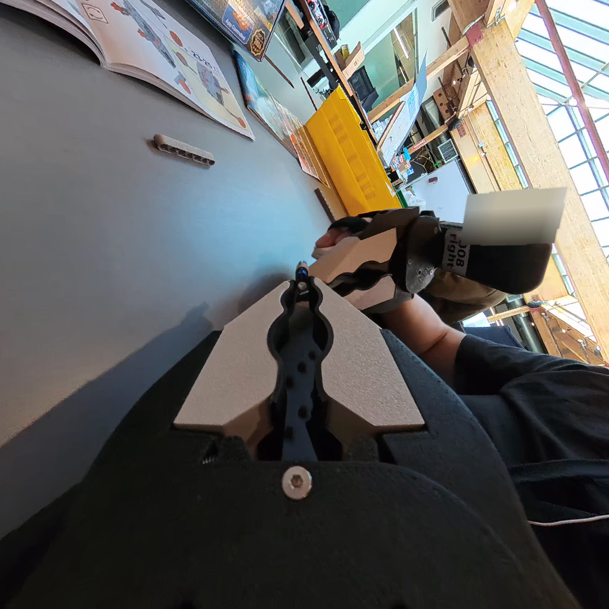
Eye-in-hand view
i need the depth for the grey holed beam located at (184, 153)
A rough figure will do. Approximately 206 millimetres
i need the depth for pixel (260, 50)
A rough figure will do. Approximately 392 millimetres
i need the depth for the grey table located at (132, 230)
A rough figure will do. Approximately 148 millimetres
i need the depth for the blue pin located at (301, 271)
A rough figure will do. Approximately 141 millimetres
i need the depth for pixel (398, 258)
A rough figure will do. Approximately 230 millimetres
i need the depth for pixel (46, 157)
A rough figure will do. Approximately 126 millimetres
